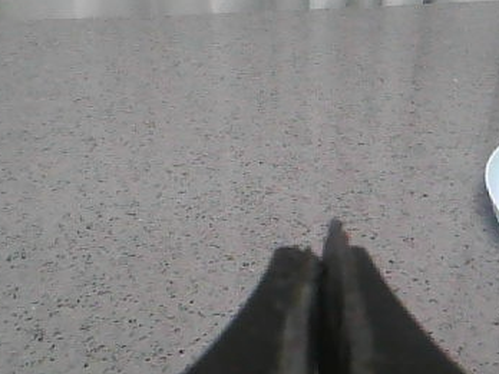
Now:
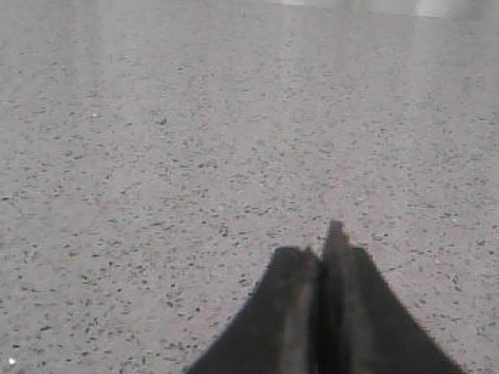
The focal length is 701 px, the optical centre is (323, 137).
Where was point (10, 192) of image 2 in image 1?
out of view
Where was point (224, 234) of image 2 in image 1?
[39, 336]
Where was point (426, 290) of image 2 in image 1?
hidden
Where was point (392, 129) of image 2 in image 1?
[193, 170]
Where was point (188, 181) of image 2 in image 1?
out of view
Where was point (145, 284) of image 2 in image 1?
out of view
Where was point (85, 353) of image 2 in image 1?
out of view
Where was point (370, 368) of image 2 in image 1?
on the gripper
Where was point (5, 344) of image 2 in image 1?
out of view
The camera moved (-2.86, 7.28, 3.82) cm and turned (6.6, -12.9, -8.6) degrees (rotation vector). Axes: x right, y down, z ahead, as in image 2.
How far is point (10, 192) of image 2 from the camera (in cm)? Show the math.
In image 1: out of view, so can't triangulate
Estimated depth ~ 31.1 cm
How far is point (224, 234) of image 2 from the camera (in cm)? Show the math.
In image 1: (39, 336)
Lens distortion: small
Without the rotation = (39, 336) rotated by (-6.6, 12.9, 8.6) degrees = (172, 377)
Shift in y = 377 - 234 = 143 px
Pixels from centre = 377 - 137 = 240 px
Depth = (focal length * move down - pixels from centre * move ahead) / shift = (701 * 7.28 - 240 * 3.82) / 143 = (5103.28 - 916.8) / 143 = 4186.48 / 143 = 29.3 cm
